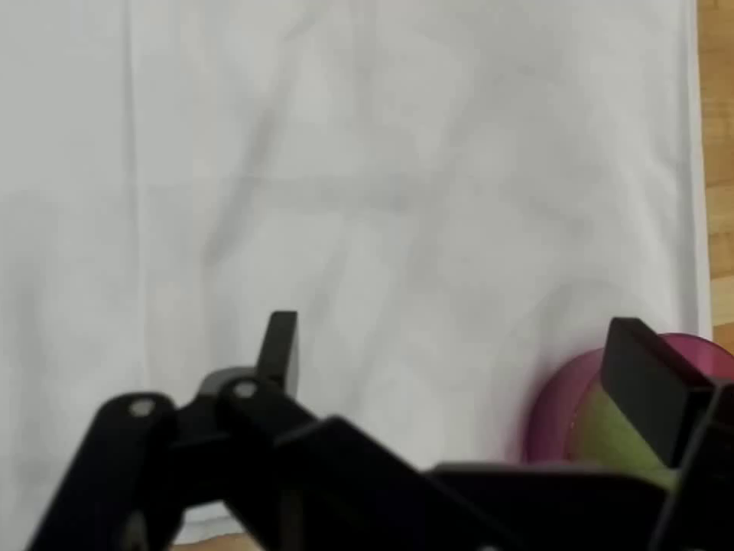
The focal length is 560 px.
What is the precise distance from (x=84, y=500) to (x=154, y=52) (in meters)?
0.214

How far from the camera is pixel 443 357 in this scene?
277mm

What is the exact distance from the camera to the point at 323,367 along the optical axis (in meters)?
0.258

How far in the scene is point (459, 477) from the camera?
0.092 metres

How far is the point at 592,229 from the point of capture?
30.6 cm

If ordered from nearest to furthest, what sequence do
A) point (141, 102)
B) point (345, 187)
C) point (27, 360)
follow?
point (27, 360) → point (141, 102) → point (345, 187)

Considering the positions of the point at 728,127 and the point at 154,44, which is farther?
the point at 728,127

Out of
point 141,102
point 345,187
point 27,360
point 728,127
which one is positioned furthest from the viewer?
point 728,127

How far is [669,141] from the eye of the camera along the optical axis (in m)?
0.323

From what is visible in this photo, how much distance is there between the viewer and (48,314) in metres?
0.220

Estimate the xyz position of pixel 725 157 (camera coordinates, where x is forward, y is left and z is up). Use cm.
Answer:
(34.1, -21.4, 7.1)

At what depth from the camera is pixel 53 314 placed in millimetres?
221

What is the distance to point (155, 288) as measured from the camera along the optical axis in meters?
0.235

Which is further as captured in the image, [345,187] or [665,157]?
[665,157]

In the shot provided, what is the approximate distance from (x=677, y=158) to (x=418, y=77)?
16.0cm

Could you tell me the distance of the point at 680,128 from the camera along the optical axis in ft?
1.068

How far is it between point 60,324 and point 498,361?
201 mm

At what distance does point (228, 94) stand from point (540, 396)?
0.208m

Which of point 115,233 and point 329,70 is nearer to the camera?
point 115,233

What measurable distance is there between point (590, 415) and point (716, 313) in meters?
0.151

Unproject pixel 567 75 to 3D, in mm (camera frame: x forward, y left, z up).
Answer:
(306, -108, 108)

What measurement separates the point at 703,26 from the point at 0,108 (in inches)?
14.98

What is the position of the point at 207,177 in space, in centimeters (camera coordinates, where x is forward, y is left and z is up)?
(24.7, 7.1, 4.4)
